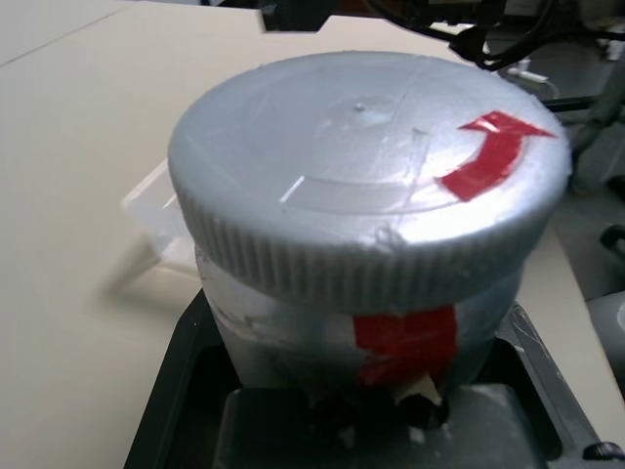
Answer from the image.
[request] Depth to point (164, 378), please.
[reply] Approximately 7.5cm
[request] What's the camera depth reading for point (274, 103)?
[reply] Approximately 7.0cm
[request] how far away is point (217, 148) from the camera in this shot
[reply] Approximately 6.1cm
